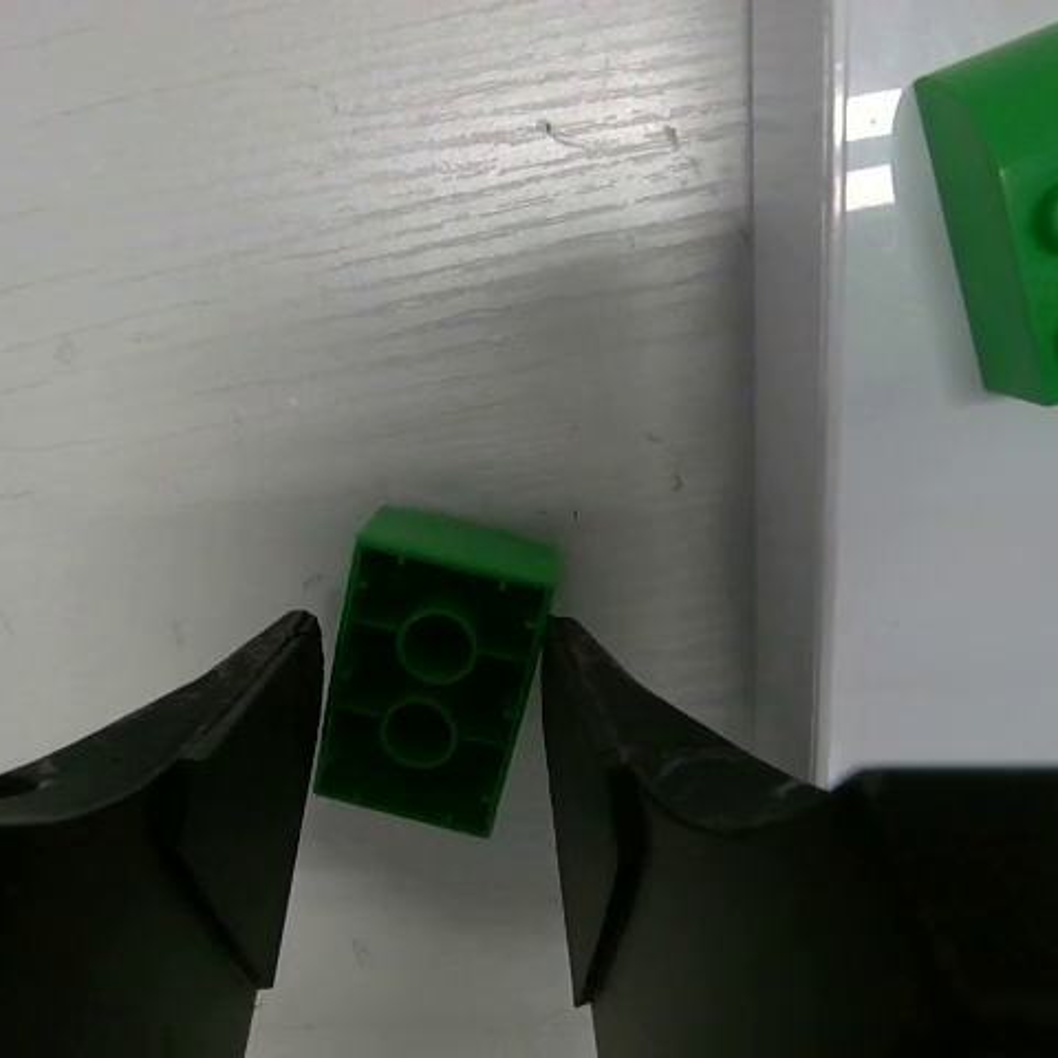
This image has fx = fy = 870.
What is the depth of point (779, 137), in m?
0.127
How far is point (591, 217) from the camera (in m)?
0.137
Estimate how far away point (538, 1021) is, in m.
0.184
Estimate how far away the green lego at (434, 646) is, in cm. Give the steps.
Physical span ≈ 5.0 cm
Endpoints: (392, 814), (466, 523)
Span in the image = √((466 − 392)² + (814 − 523)²) = 300 px
Distance from the camera = focal length × physical span / span in the image = 870 × 5.0 / 300 = 14.5 cm
